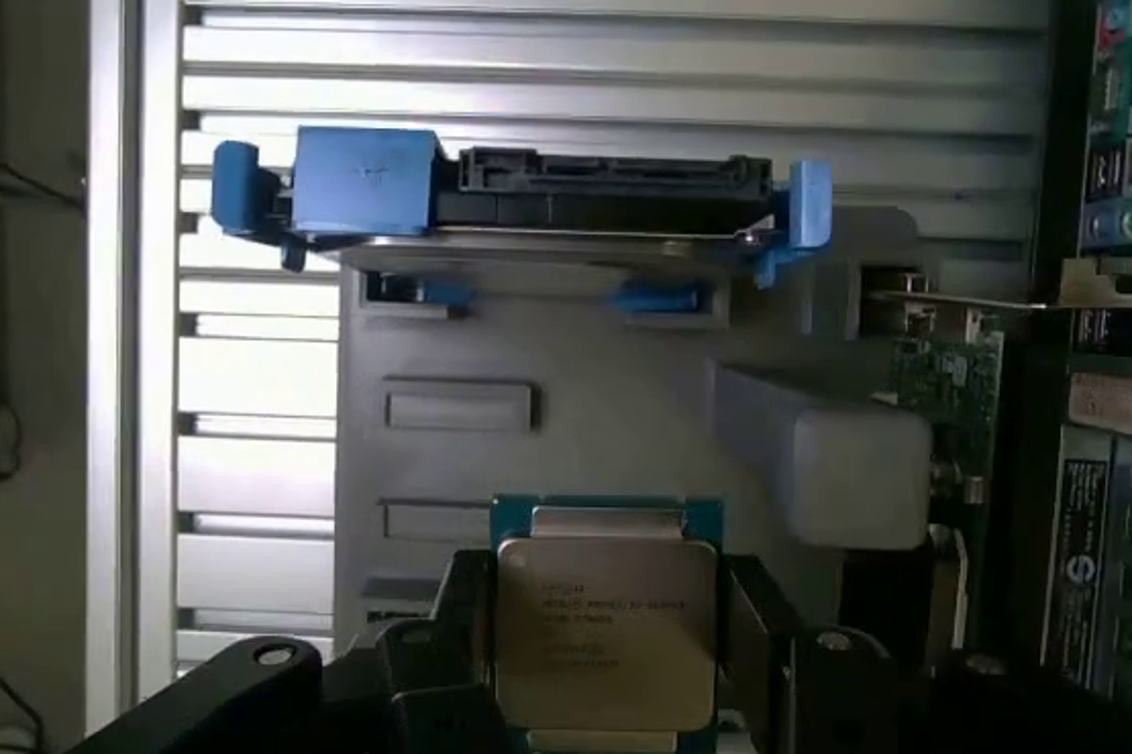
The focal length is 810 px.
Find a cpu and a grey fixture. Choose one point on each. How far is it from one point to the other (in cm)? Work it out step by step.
Cpu: pixel (604, 636), depth ~ 13.9 cm
Grey fixture: pixel (663, 353), depth ~ 30.3 cm
Gap across the image ~ 6.1 cm
Depth gap = 30.3 - 13.9 = 16.4 cm
Straight-line distance = sqrt(gap across the image**2 + depth gap**2) = sqrt(6.1**2 + 16.4**2) = 17.5 cm
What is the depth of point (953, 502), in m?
0.236
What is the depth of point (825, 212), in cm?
14.3
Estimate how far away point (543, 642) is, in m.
0.140
